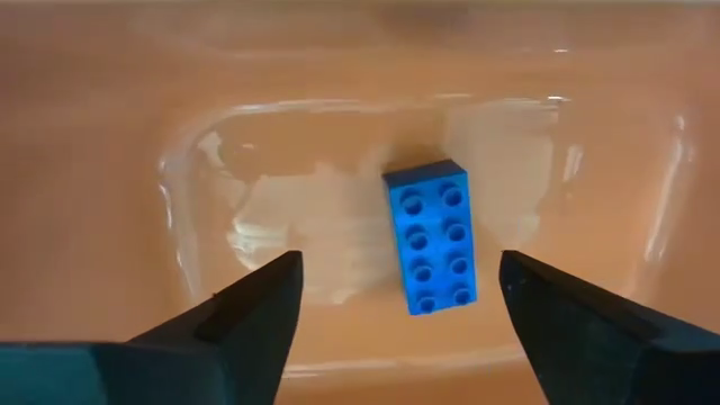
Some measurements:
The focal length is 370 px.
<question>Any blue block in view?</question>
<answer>Yes.</answer>
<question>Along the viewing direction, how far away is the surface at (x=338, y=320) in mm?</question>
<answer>195</answer>
